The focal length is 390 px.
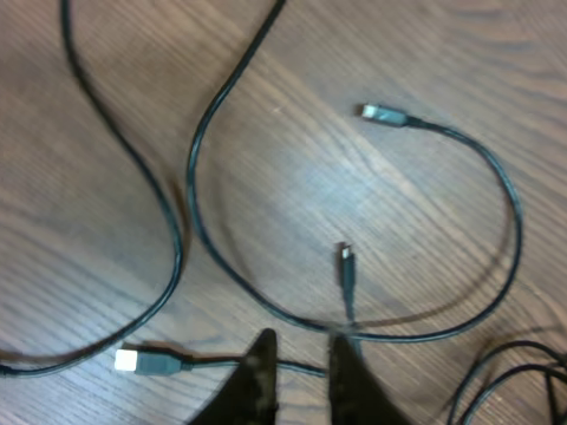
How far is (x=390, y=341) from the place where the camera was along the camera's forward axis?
0.882ft

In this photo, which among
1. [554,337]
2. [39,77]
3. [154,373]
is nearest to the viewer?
[39,77]

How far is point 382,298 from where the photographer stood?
0.867 feet

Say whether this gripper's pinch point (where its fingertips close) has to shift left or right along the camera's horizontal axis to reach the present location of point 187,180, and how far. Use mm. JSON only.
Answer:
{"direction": "left", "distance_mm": 63}

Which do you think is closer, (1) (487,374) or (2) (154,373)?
(2) (154,373)

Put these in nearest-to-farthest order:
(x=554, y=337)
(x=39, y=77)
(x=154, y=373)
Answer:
1. (x=39, y=77)
2. (x=154, y=373)
3. (x=554, y=337)

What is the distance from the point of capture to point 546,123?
0.254 m

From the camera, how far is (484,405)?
0.936 feet

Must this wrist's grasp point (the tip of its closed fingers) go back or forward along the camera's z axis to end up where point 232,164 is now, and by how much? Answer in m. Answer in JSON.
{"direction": "forward", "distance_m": 0.148}

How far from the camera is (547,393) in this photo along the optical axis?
28.8 centimetres

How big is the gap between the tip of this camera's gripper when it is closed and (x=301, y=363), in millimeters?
187

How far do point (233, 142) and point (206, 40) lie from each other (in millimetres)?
61

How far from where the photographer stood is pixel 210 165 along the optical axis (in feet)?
0.793

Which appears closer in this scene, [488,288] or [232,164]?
[232,164]

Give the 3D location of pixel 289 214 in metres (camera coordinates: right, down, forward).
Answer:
(0.005, 0.001, 0.250)

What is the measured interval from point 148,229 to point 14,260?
0.081 meters

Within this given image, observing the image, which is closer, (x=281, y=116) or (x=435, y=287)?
(x=281, y=116)

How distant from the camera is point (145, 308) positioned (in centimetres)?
25.3

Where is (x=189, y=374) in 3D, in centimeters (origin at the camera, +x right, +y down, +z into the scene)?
(-6.3, 11.0, 26.2)

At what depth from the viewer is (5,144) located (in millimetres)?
231

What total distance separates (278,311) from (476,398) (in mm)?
171

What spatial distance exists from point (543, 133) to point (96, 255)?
0.309 meters

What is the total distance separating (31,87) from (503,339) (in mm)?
356

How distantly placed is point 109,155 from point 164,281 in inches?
3.34

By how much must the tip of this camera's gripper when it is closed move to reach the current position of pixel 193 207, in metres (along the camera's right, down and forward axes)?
(-0.060, -0.037, 0.145)

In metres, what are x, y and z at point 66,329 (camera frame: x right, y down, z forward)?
(-0.137, 0.075, 0.251)

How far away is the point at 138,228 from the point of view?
0.245 meters
